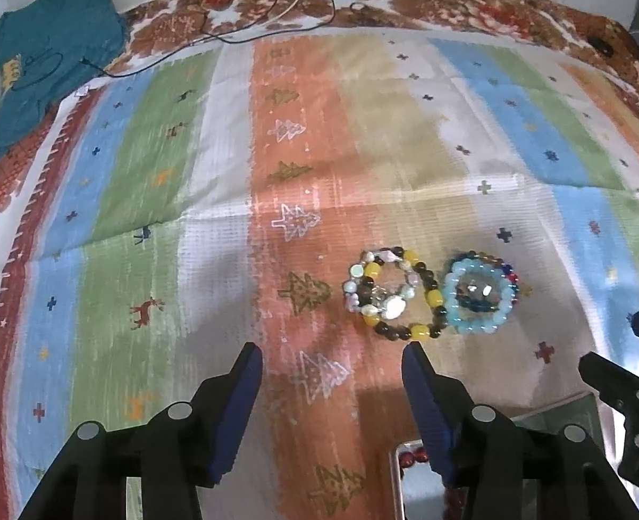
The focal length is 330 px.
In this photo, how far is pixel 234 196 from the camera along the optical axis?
303mm

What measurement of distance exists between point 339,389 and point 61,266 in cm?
31.4

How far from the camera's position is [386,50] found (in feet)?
1.47

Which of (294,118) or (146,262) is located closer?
(146,262)

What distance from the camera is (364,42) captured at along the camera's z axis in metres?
0.46

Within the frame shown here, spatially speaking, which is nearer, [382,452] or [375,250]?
[382,452]

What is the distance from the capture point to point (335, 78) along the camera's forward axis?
404mm

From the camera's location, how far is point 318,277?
0.864 feet

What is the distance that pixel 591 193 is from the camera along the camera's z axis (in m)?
0.30

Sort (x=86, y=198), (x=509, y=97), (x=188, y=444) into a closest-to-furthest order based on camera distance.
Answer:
(x=188, y=444), (x=86, y=198), (x=509, y=97)

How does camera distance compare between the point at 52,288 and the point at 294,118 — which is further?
the point at 294,118

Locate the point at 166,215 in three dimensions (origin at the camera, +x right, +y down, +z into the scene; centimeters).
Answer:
(-15.1, -4.5, 29.6)

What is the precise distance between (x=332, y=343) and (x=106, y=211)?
284 millimetres

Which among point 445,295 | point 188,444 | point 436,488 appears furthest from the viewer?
point 445,295

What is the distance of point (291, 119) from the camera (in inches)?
14.25

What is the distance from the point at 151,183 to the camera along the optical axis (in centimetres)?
32.1

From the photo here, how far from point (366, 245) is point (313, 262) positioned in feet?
0.16

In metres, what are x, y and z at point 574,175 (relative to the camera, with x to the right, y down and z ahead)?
(0.323, -0.111, 0.314)

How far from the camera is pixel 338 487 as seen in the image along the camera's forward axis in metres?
0.18

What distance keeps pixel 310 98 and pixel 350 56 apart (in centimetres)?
13.8

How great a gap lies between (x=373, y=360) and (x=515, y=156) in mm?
294

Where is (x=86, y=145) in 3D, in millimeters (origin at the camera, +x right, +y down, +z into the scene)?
(-347, -172, 375)

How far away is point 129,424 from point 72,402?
0.229 feet
